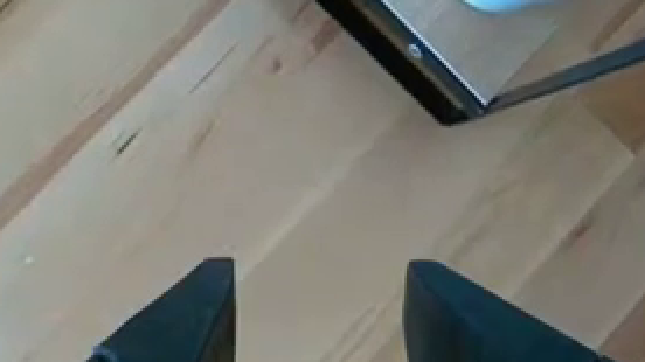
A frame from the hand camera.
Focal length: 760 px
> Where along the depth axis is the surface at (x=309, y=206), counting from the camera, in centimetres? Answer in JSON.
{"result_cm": 32.7}
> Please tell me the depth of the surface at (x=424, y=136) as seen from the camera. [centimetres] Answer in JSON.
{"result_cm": 33.7}
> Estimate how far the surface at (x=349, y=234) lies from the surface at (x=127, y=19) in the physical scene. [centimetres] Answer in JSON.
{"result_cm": 13.3}
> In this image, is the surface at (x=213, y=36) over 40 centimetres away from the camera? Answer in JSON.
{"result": false}
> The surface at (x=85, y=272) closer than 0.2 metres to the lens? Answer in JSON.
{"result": false}
